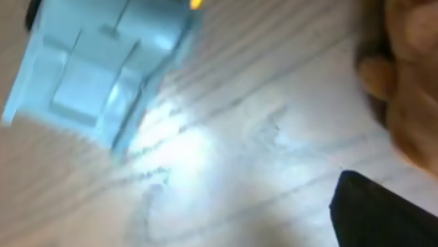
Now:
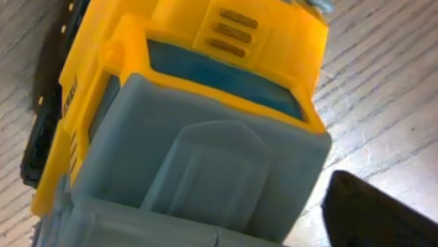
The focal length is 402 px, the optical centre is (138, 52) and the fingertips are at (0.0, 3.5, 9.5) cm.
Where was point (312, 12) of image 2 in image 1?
out of view
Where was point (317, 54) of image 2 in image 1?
out of view
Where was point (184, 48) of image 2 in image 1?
out of view
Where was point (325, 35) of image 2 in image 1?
out of view
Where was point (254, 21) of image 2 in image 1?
out of view
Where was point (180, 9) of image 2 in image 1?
out of view
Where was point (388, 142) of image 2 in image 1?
[298, 44]
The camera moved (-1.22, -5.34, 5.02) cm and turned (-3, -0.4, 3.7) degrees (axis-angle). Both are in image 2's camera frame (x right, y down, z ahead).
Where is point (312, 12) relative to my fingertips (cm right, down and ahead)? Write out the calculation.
Match in image 1: out of view, so can't triangulate
Depth ≈ 8.9 cm
Right of the camera = (x - centre x) * depth / focal length = (312 - 138) * 8.9 / 402 = 3.9 cm
Down from the camera = (y - centre y) * depth / focal length = (12 - 52) * 8.9 / 402 = -0.9 cm
Offset = (right, down, depth) - fingertips = (3.9, -0.9, 8.9) - (0.0, 3.5, 9.5) = (3.9, -4.4, -0.6) cm
Between the fingers? no
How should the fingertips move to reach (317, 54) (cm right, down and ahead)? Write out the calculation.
Match in image 1: out of view, so can't triangulate
Depth ≈ 8.7 cm
Right of the camera = (x - centre x) * depth / focal length = (317 - 138) * 8.7 / 402 = 3.9 cm
Down from the camera = (y - centre y) * depth / focal length = (54 - 52) * 8.7 / 402 = 0.0 cm
Offset = (right, down, depth) - fingertips = (3.9, 0.0, 8.7) - (0.0, 3.5, 9.5) = (3.9, -3.5, -0.8) cm
Between the fingers? no
